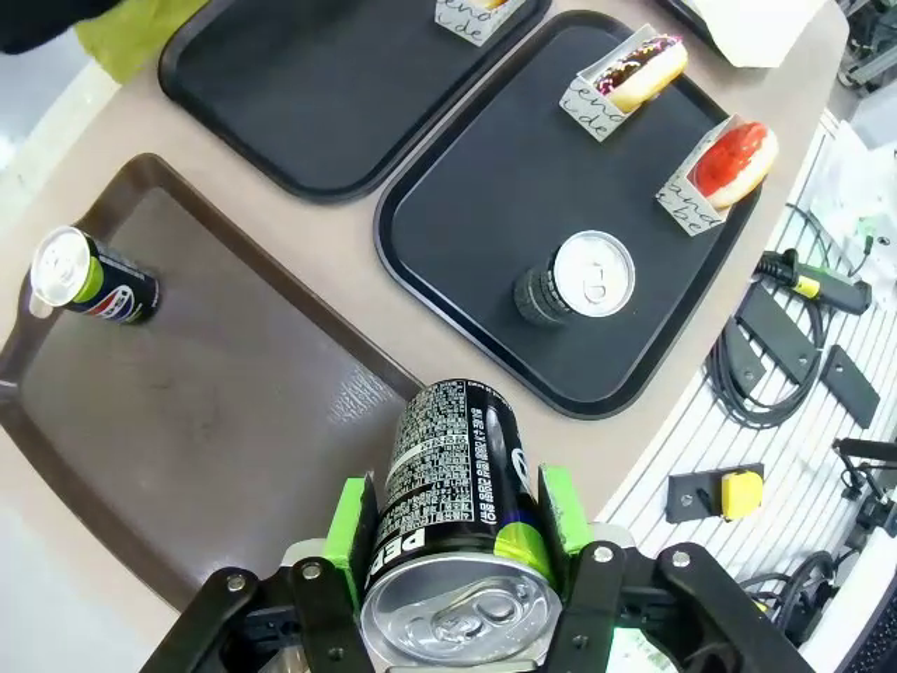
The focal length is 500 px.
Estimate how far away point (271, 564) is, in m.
0.378
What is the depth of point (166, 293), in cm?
36.5
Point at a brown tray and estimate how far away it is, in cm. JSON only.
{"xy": [203, 433], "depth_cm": 37.0}
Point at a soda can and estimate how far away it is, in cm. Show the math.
Location: (586, 281)
Edges: (553, 255), (601, 316)
Size in the image = √((601 − 553)² + (316 − 255)²) = 78 px
Physical size ≈ 4.6 cm
Distance from the camera = focal length × physical size ÷ size in the image = 500 × 4.6 ÷ 78 = 29.5 cm
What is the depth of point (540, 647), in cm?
10.5
